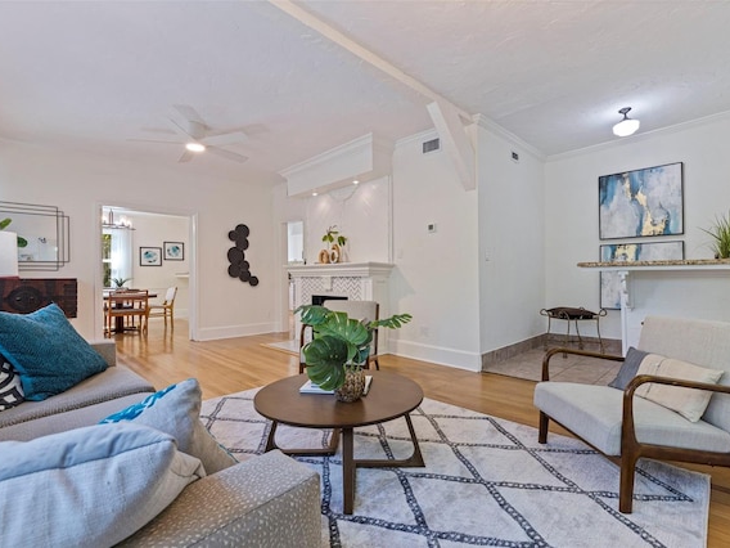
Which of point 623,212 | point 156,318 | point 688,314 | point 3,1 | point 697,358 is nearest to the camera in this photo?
point 697,358

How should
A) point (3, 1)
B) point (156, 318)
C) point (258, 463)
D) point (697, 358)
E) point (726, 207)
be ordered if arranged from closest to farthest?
1. point (258, 463)
2. point (697, 358)
3. point (3, 1)
4. point (726, 207)
5. point (156, 318)

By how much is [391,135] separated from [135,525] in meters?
4.43

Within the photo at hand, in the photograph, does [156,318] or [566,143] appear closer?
[566,143]

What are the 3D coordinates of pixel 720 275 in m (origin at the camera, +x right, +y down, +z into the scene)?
(3.10, 0.02, 3.15)

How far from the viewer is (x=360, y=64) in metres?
2.74

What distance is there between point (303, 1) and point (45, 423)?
8.36 feet

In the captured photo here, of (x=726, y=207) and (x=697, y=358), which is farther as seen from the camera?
(x=726, y=207)

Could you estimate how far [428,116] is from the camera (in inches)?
154

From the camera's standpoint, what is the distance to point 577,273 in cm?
502

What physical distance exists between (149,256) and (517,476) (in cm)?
986

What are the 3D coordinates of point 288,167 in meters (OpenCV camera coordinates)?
(-1.18, -1.64, 5.75)

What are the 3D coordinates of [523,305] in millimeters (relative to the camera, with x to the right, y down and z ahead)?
(2080, 412, 4788)

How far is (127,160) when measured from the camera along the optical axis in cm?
535

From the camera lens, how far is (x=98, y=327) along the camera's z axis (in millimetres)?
5119

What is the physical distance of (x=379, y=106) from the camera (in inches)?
144

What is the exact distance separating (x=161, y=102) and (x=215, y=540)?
3.94 meters

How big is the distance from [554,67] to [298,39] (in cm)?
202

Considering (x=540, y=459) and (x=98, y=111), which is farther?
(x=98, y=111)

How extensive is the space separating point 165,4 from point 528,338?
494cm

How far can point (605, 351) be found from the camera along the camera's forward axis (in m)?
4.69

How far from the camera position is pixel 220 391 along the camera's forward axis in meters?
3.38

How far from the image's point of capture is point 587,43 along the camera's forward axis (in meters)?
2.62
